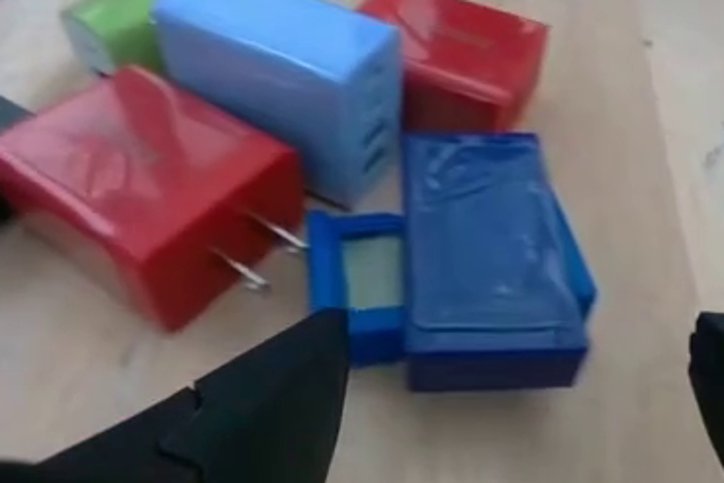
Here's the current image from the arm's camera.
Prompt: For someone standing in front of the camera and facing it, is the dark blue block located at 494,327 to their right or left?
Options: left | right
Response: left

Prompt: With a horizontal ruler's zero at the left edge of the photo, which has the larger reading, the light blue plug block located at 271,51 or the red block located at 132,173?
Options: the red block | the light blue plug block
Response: the light blue plug block

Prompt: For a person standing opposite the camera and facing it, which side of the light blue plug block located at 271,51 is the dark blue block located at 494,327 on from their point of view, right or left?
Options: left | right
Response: left

